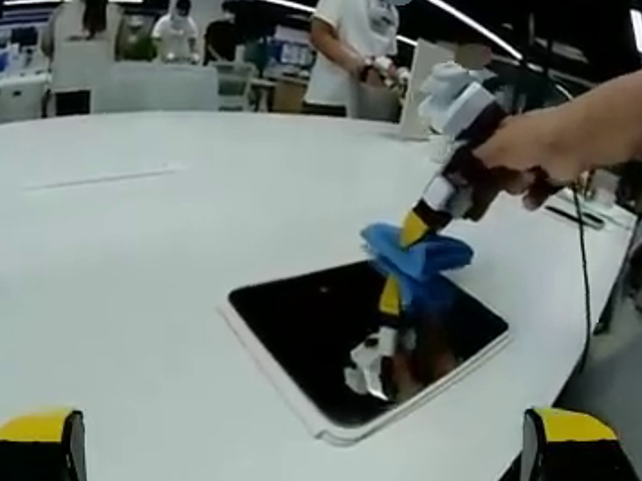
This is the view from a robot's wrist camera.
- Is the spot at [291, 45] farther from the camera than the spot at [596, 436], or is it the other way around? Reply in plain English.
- In terms of distance to the camera, between the spot at [291, 45] and the spot at [596, 436] the larger belongs to the spot at [291, 45].
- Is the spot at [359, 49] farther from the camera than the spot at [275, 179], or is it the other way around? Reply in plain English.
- In terms of distance to the camera, between the spot at [359, 49] and the spot at [275, 179] the larger belongs to the spot at [359, 49].
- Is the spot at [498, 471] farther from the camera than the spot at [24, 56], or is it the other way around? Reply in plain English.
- In terms of distance to the camera, between the spot at [498, 471] and the spot at [24, 56] the larger belongs to the spot at [24, 56].
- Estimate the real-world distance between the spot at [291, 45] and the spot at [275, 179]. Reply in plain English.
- Measured point to point, the spot at [291, 45] and the spot at [275, 179] are 5126 millimetres apart.
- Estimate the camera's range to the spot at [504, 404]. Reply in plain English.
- Looking through the camera, the spot at [504, 404] is about 260 millimetres away.
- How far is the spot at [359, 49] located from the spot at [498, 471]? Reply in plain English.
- In the real scene, the spot at [359, 49] and the spot at [498, 471] are separated by 1901 millimetres, point to point.
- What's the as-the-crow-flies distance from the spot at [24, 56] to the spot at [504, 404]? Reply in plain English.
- Going straight from the spot at [24, 56] to the spot at [504, 404] covers 4469 millimetres.
